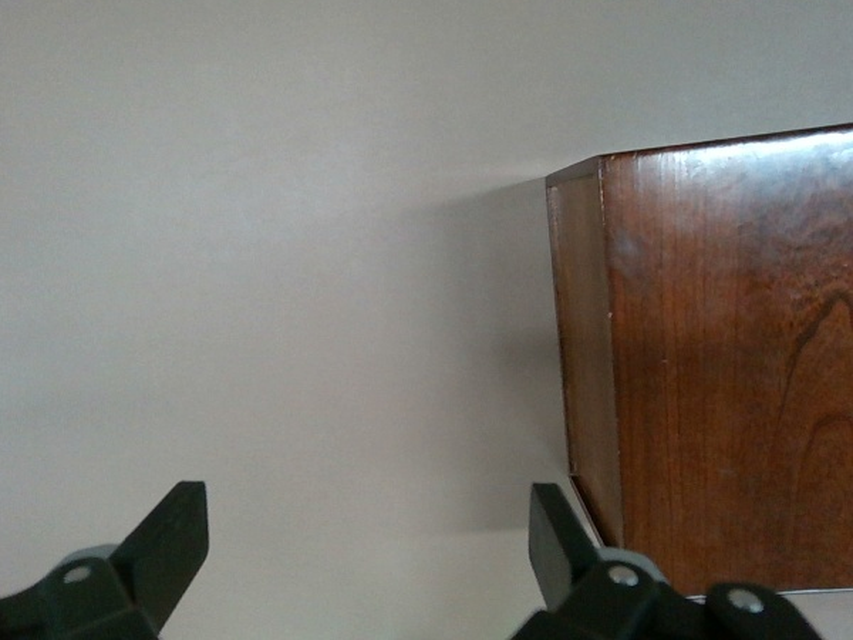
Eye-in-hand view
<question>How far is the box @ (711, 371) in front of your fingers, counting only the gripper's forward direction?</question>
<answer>About 9.2 inches.</answer>
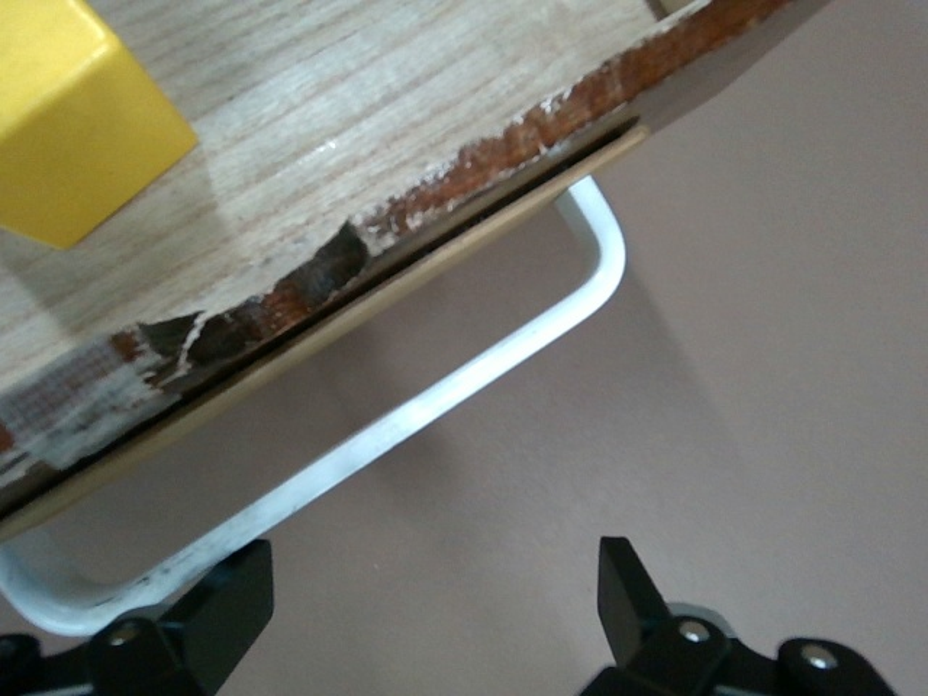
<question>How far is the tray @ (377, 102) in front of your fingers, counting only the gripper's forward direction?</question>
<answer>About 1.5 inches.</answer>
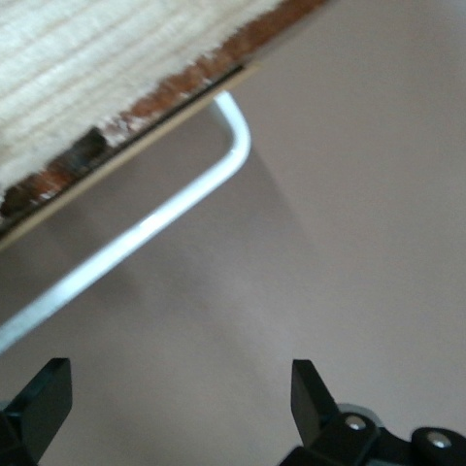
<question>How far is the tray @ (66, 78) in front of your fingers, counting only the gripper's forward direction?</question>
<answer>About 0.8 inches.</answer>
